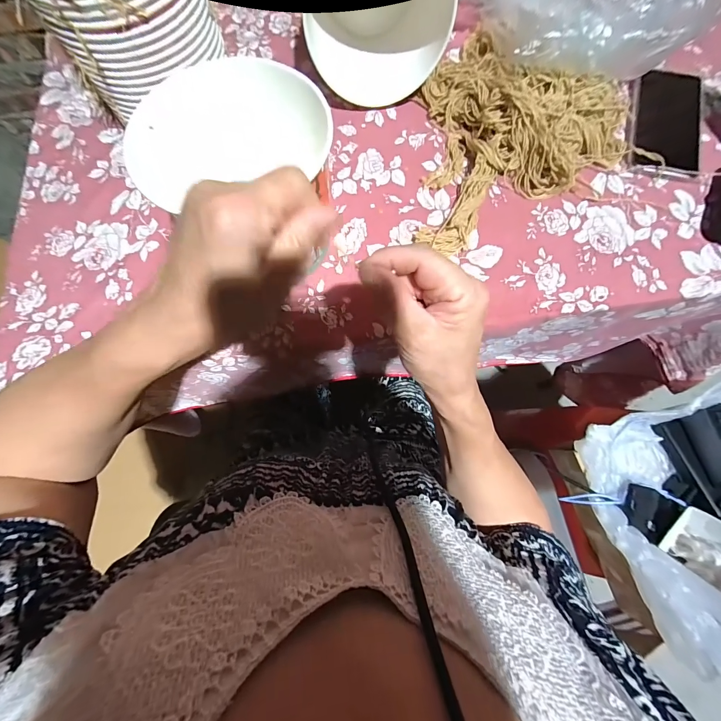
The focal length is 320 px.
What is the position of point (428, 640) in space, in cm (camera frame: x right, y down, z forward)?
(3.3, 13.8, 15.8)

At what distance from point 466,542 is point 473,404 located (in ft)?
0.315

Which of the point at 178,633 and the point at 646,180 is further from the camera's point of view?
the point at 646,180

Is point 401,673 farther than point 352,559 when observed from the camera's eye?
No

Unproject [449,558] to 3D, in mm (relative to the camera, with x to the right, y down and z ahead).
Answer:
(57, 127, 206)

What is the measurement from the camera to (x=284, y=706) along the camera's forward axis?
0.407 feet

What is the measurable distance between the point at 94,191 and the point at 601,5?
63.8cm

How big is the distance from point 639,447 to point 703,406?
109 mm

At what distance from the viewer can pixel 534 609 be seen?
0.191 meters

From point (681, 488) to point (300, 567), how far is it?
2.245 ft

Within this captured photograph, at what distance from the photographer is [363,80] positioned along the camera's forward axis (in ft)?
1.336

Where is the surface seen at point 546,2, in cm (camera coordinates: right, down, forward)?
(22.8, -43.9, 39.5)

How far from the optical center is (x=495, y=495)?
0.285 meters

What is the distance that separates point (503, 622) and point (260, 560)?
0.137m

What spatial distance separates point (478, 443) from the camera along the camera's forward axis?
25.6 centimetres

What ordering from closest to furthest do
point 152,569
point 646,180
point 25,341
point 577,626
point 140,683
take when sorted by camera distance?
1. point 140,683
2. point 152,569
3. point 577,626
4. point 25,341
5. point 646,180

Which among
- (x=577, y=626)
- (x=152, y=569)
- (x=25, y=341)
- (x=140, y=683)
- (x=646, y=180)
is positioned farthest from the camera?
(x=646, y=180)

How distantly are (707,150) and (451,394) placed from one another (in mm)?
503

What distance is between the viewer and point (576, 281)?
14.09 inches

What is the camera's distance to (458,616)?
17.0cm

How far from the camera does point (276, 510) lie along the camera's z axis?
0.216m

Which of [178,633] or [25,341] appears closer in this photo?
[178,633]

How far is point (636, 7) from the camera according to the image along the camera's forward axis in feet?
1.130
